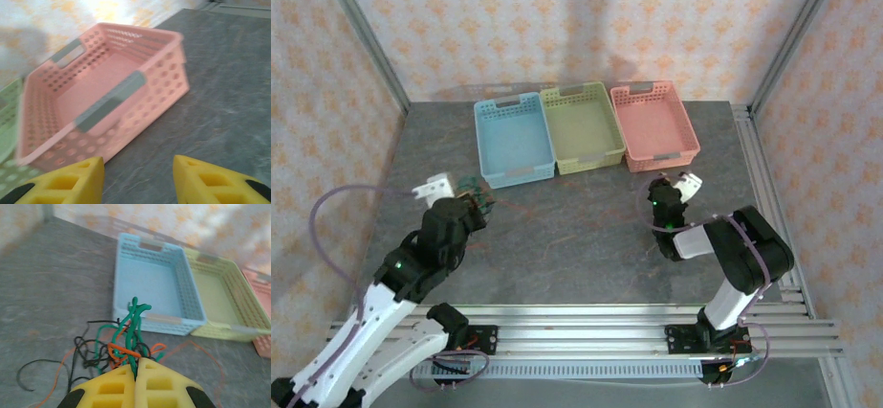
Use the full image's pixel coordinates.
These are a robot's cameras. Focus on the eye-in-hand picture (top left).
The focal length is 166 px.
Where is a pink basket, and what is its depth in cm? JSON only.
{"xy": [106, 85], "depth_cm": 34.0}
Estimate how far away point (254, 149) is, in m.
0.15
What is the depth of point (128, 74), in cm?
32.8
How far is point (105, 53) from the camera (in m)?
0.42
